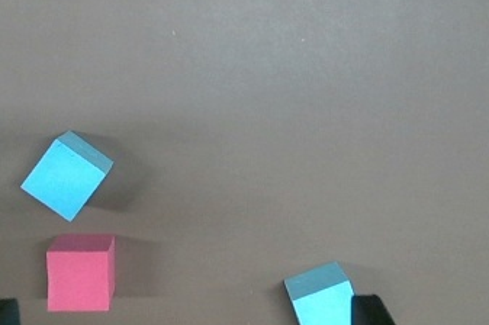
(1) If the pink block at <80, 260> stays put, must the gripper move to the right to align with it? Return a boolean.
Solution: false
(2) Is the gap between the gripper fingertips and the cyan cube at <70, 170> larger than 660 millimeters, measured in a straight line? Return a boolean.
Solution: false
(3) Direction in the image for moving the pink block at <80, 260> to the cyan cube at <70, 170>? Answer up or down.
Solution: up
